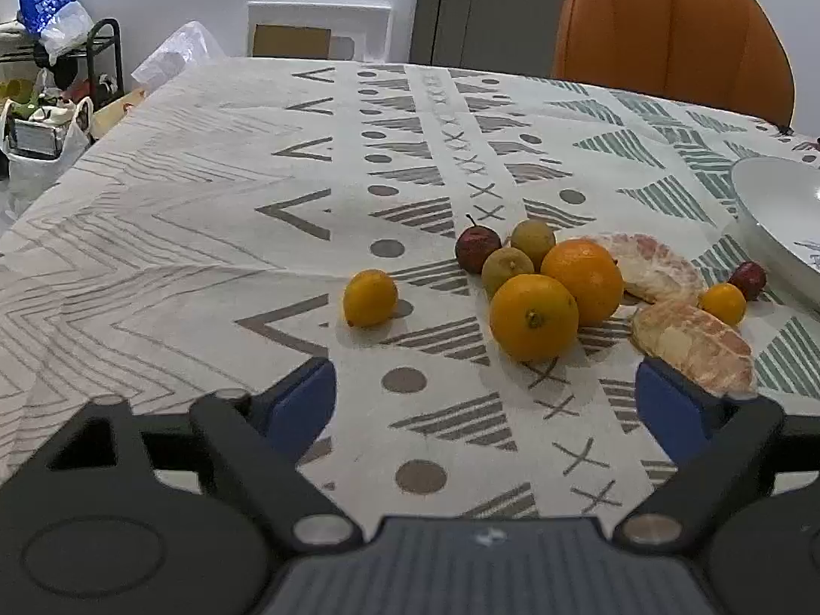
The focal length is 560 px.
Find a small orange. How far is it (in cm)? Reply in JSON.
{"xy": [584, 268], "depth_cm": 26.5}
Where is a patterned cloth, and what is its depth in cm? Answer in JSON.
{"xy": [194, 254], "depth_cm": 26.5}
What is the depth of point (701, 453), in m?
0.077
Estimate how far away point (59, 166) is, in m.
1.252
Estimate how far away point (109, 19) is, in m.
1.395
